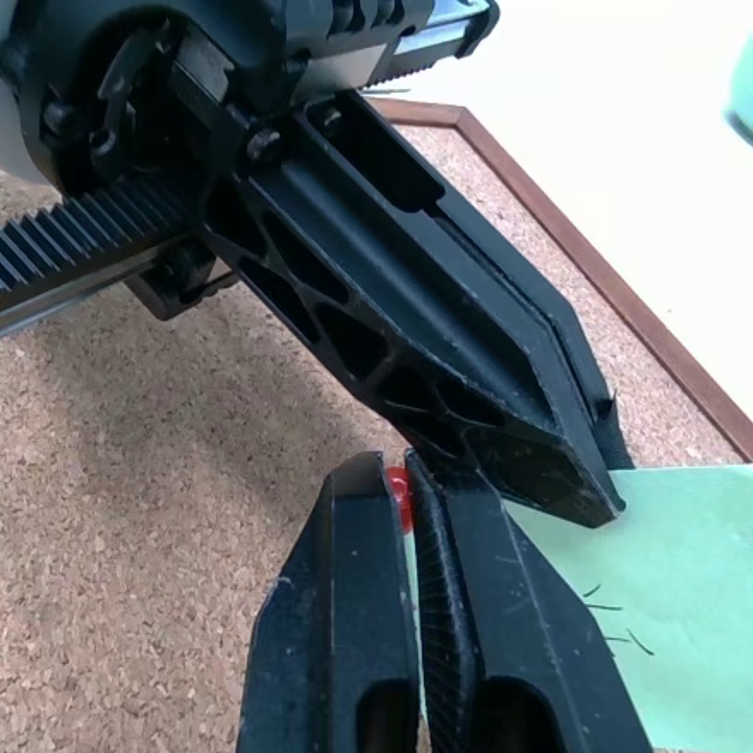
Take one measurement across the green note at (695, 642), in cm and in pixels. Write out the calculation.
Actual span ≈ 4.2 cm
Opposite edges: (695, 469), (695, 752)
Span in the image = 752 - 469 = 283 px
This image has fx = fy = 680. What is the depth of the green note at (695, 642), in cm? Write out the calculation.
Distance from the camera = focal length × actual span / span in the image = 680 × 4.2 / 283 = 10.1 cm
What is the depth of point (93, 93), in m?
0.101
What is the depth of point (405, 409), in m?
0.105
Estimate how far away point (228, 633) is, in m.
0.133
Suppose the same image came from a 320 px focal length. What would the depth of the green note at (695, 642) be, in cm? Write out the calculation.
Distance from the camera = focal length × actual span / span in the image = 320 × 4.2 / 283 = 4.7 cm
